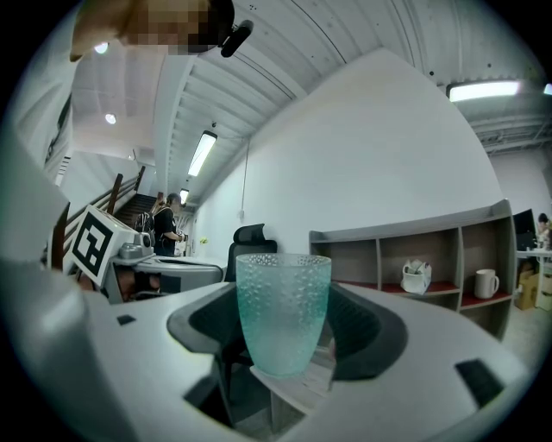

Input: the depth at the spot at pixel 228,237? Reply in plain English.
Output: The spot at pixel 228,237 sits about 1.685 metres away.
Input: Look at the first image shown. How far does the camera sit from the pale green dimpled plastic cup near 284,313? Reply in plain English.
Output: Approximately 0.069 metres.
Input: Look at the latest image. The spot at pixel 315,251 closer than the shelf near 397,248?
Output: Nope.
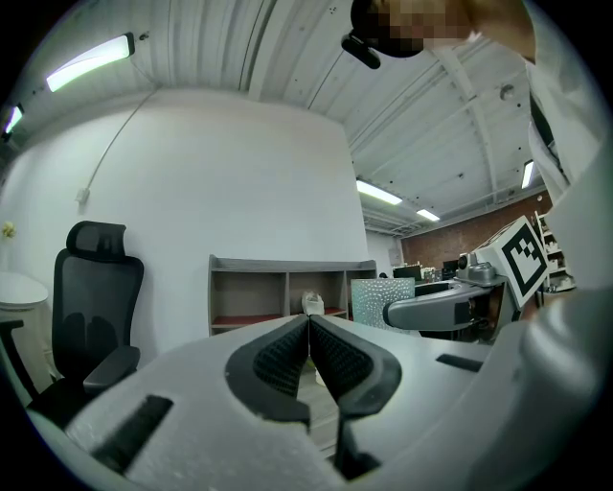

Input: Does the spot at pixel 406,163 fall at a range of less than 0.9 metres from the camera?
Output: Nope.
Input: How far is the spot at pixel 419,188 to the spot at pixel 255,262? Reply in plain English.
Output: I'd say 3.433 metres.
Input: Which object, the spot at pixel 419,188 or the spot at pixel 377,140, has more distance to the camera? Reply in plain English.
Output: The spot at pixel 419,188.
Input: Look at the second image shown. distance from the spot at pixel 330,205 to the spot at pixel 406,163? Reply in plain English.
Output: I get 2.023 metres.
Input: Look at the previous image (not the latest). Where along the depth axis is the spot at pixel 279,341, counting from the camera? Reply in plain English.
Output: 0.069 metres, roughly.
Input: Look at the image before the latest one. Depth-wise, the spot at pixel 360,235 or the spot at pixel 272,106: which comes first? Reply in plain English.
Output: The spot at pixel 360,235 sits closer.
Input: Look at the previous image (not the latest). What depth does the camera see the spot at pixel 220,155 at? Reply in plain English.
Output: Roughly 2.207 metres from the viewpoint.
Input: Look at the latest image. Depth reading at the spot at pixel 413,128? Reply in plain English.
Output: The spot at pixel 413,128 sits about 1.273 metres away.
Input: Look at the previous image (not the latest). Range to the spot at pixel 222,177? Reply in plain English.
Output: The spot at pixel 222,177 sits about 2.394 metres away.
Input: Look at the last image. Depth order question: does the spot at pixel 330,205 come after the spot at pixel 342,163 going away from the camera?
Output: Nope.
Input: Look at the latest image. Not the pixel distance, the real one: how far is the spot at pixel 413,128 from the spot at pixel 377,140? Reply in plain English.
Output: Just about 0.499 metres.
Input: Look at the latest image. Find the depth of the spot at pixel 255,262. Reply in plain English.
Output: Roughly 0.653 metres.
